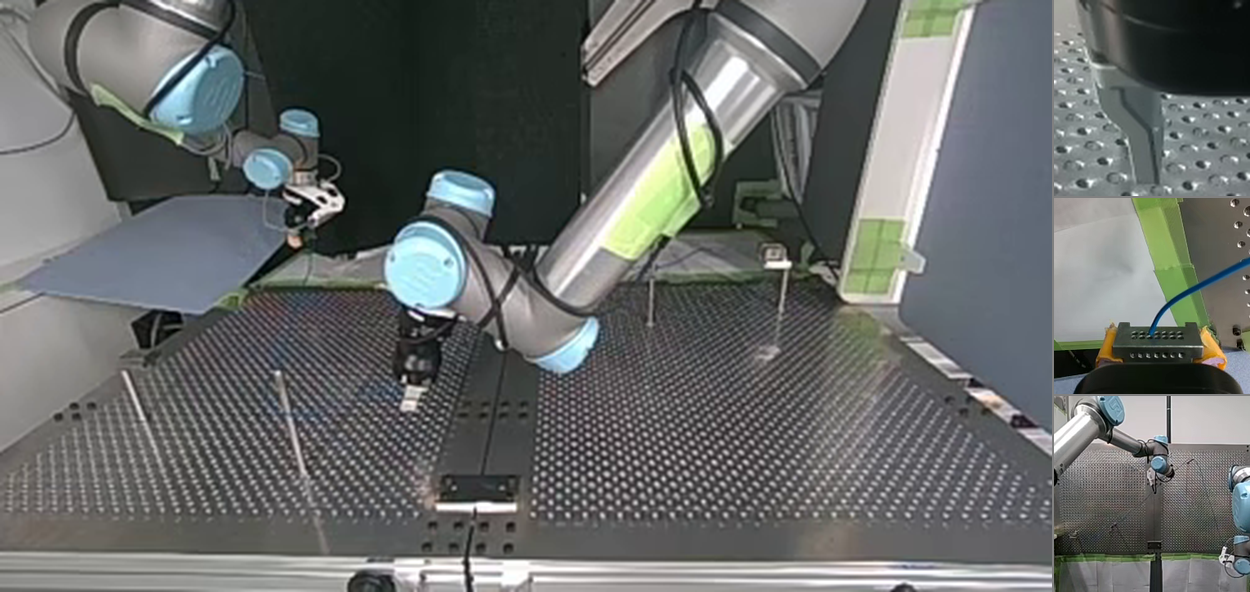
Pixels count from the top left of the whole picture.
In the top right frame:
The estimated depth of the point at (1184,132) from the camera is 12 inches.
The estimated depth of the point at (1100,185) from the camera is 10 inches.
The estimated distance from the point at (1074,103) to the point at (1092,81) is 1 inch.
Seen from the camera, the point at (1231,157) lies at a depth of 11 inches.
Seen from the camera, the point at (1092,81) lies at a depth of 14 inches.
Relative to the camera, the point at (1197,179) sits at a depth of 10 inches.
